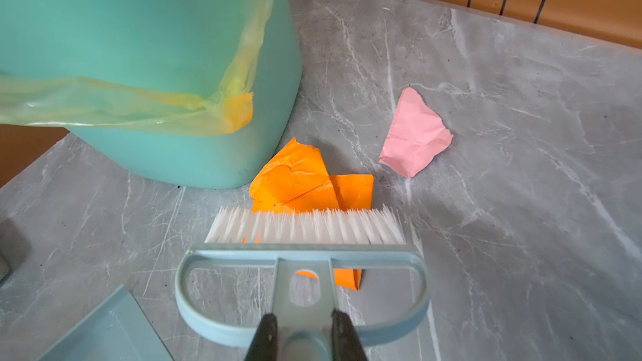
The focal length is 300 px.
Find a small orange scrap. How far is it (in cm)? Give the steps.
Pixel: (293, 187)
Edge pixels: (258, 173), (373, 181)
Span in pixels = √((373 - 258)² + (181 - 173)²) = 115 px
Real span ≈ 9.3 cm
Distance = focal length · real span / span in pixels = 300 · 9.3 / 115 = 24.3 cm
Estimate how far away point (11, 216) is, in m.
0.341
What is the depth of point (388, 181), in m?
0.246
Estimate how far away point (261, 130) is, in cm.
24.7
